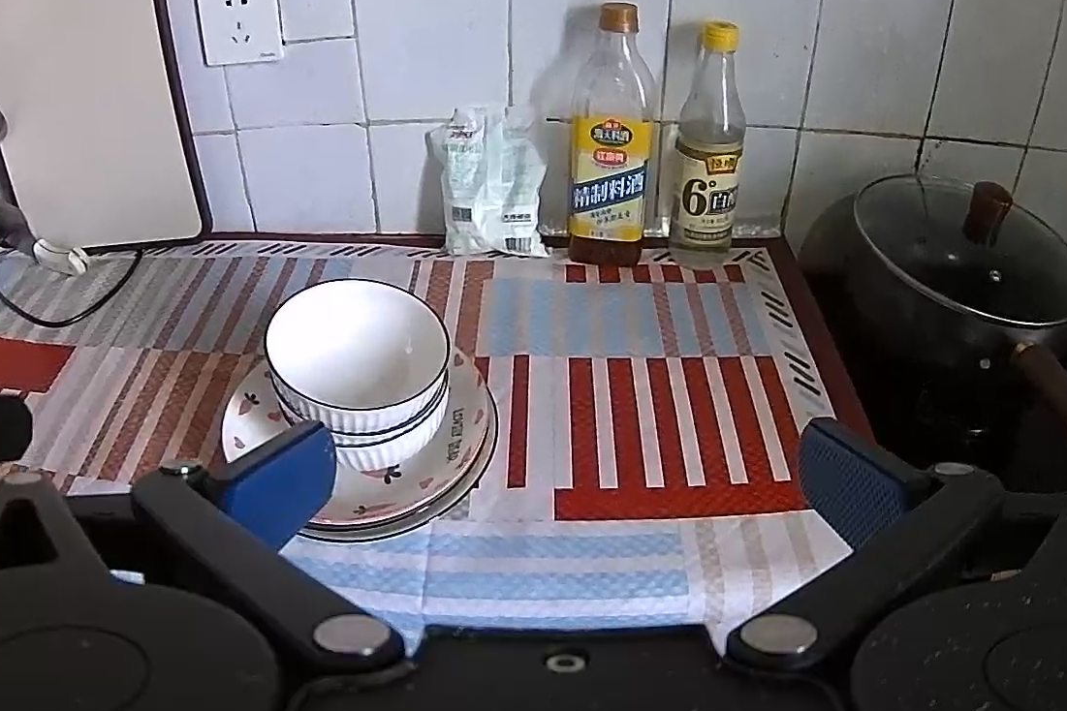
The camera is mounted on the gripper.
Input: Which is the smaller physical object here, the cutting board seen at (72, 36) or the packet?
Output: the packet
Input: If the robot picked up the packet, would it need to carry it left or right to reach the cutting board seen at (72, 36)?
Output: left
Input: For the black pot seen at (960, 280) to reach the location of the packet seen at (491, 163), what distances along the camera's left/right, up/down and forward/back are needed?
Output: 420 millimetres left, then 115 millimetres up, then 152 millimetres forward
